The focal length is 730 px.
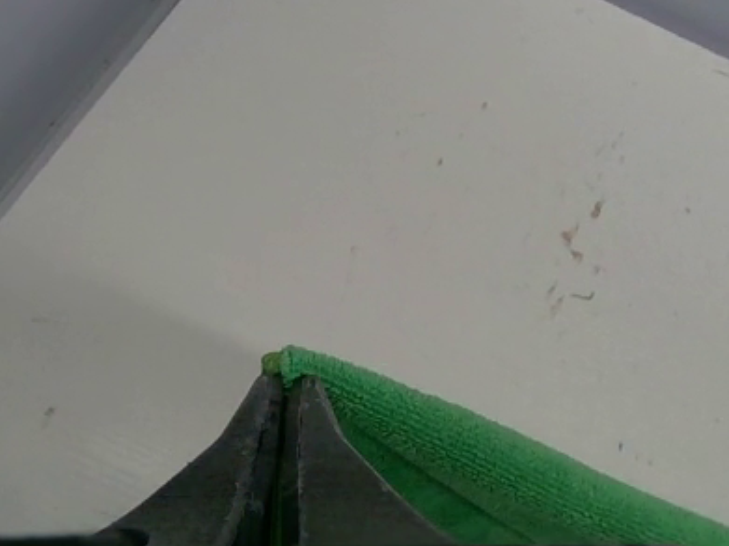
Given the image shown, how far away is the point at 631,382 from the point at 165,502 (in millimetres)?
384

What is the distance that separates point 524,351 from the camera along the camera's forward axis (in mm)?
417

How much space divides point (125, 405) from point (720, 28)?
522mm

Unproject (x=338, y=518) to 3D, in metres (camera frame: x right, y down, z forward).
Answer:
(-0.003, 0.027, 0.079)

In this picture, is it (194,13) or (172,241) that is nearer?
(172,241)

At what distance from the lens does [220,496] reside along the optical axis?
8.6cm

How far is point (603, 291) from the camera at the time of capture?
44.8 cm

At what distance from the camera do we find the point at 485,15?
536 mm

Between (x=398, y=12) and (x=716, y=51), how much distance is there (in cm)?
26.7

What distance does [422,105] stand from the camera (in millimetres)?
483

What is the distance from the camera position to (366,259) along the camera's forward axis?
1.378ft

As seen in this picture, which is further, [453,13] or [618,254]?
[453,13]

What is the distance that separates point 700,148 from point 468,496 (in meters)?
0.44

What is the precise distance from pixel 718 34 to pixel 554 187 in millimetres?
229

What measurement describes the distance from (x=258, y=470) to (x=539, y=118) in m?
0.45

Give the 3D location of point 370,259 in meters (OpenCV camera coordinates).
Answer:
(0.003, -0.008, 0.420)

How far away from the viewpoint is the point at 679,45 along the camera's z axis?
0.57 m

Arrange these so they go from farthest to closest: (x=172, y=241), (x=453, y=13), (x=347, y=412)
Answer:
(x=453, y=13)
(x=172, y=241)
(x=347, y=412)

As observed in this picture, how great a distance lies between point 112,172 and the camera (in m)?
0.41

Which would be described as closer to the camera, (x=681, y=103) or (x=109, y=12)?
(x=109, y=12)

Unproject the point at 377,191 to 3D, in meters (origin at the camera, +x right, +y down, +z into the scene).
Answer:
(0.008, -0.050, 0.444)

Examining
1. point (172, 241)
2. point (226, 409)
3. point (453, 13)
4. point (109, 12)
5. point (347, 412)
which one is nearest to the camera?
point (347, 412)

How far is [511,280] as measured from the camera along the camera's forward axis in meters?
0.44
